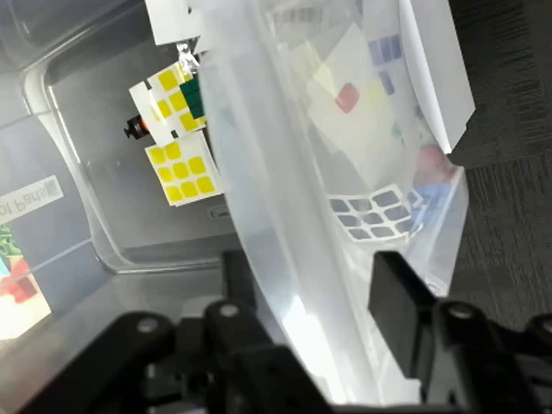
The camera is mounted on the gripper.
The real-world distance between the surface at [327, 313] and the surface at [520, 42] is approximately 48 inches.
The real-world distance between the surface at [409, 297] and the surface at [491, 57] is approximately 49 inches.
The real-world distance between the surface at [495, 208] and the surface at [316, 403] is approximately 54 inches.
From the lens, the surface at [431, 9] is about 40 inches away.
